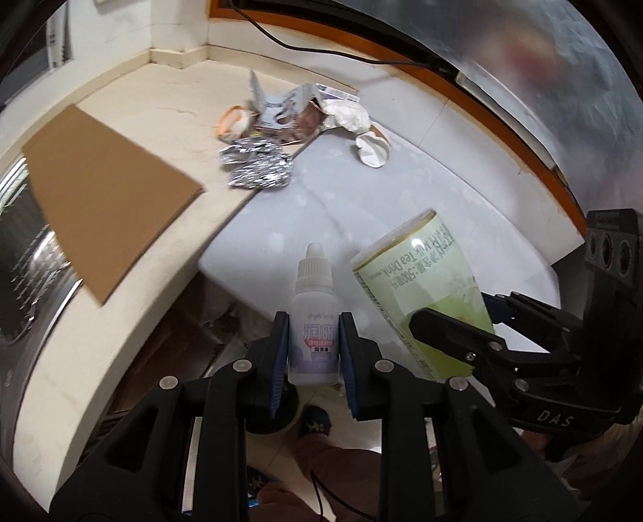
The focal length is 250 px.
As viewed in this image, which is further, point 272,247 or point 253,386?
point 272,247

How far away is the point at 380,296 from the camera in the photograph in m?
0.124

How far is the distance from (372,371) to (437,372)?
0.075 metres

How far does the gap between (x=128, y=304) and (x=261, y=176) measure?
184 millimetres

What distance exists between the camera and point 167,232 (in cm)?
21.0

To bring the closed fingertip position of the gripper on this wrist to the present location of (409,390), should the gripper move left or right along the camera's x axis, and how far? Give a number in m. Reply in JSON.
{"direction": "right", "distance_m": 0.029}

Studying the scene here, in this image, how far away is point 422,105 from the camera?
33.1 centimetres

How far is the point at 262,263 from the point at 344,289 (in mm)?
81

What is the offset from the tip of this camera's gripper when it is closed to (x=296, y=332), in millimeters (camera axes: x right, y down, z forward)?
(-9, 1, -19)

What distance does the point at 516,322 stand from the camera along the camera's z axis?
0.412ft

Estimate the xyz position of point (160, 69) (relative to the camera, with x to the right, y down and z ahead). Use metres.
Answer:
(-0.372, -0.441, 0.370)

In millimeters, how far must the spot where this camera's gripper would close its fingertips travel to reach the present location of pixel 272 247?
120

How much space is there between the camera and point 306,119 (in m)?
0.287

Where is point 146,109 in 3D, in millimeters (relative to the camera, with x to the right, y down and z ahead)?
(-290, -248, 291)

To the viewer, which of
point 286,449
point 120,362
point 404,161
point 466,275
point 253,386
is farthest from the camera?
point 286,449

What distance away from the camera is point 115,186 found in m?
0.208

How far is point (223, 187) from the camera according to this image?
250 millimetres

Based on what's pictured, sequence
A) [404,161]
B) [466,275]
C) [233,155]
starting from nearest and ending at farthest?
[466,275], [233,155], [404,161]

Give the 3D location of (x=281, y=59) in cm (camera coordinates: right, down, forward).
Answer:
(-6.9, -38.3, 37.1)

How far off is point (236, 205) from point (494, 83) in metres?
0.387

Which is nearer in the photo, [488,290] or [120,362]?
[120,362]

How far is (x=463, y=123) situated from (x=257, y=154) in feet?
1.090

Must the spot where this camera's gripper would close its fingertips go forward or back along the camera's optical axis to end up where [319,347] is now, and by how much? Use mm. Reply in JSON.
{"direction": "back", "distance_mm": 24}

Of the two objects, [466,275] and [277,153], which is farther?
[277,153]

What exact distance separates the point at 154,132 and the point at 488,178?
1.819 ft

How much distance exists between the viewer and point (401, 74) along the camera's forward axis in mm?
307

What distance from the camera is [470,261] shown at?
11.80 inches
